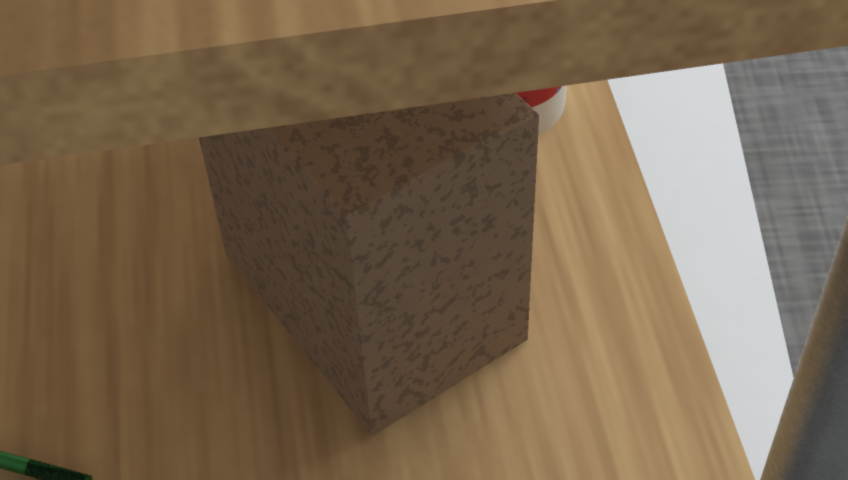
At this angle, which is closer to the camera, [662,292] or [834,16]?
[834,16]

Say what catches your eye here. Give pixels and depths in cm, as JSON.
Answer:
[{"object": "box", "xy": [387, 241], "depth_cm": 32.6}]

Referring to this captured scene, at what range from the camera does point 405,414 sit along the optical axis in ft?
1.274

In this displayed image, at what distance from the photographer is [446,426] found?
0.387 m

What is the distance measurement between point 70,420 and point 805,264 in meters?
0.240

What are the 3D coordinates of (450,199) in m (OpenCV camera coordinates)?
(0.007, -0.010, 0.331)

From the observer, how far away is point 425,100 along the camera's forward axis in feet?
0.687

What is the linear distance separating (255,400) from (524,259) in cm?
9.1

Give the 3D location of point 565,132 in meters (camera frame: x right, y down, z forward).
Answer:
(0.049, -0.037, 0.460)

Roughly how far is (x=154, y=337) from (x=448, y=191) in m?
0.128

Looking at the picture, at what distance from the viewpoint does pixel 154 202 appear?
0.445 meters

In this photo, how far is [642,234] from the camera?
0.430 m

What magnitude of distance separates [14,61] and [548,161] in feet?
0.911

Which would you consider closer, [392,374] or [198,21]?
[198,21]

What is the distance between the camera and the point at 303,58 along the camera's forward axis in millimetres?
199

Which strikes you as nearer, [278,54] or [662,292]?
[278,54]

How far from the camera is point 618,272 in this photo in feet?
1.380

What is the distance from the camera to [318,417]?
390 mm
